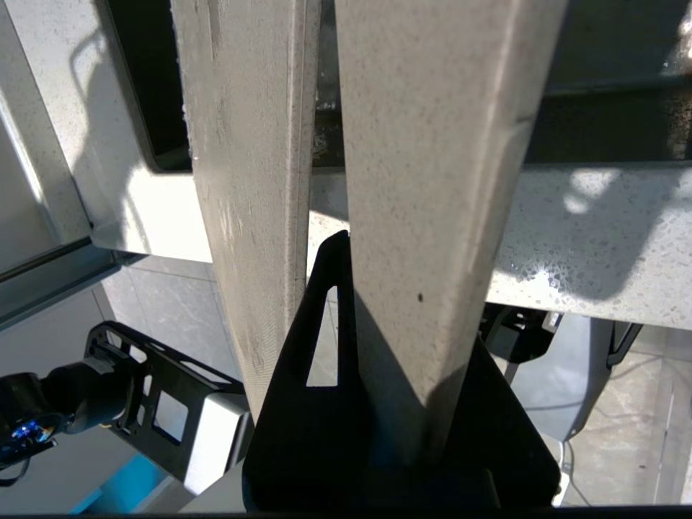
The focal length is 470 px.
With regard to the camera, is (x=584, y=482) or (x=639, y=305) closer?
(x=639, y=305)

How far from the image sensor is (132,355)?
62.5cm

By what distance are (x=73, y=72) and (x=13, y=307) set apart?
31.7 cm

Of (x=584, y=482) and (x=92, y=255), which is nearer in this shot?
(x=92, y=255)

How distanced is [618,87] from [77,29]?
0.524 meters

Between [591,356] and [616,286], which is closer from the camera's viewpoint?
[616,286]

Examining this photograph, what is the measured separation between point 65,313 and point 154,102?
6.852 ft

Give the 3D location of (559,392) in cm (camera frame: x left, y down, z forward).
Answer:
(-47.0, 29.4, 104.7)

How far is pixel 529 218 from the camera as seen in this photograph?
1.009 ft

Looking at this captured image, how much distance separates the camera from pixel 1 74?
0.504 m

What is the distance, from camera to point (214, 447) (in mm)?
558

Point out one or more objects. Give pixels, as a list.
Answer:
- pale board (429, 144)

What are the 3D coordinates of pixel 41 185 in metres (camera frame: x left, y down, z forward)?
(0.376, -0.091, 0.552)

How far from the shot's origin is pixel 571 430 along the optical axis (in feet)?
3.550

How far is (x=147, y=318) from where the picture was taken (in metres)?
2.377

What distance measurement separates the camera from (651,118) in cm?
34.1

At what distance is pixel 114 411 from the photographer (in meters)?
0.596

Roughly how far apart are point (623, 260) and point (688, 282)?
0.115ft
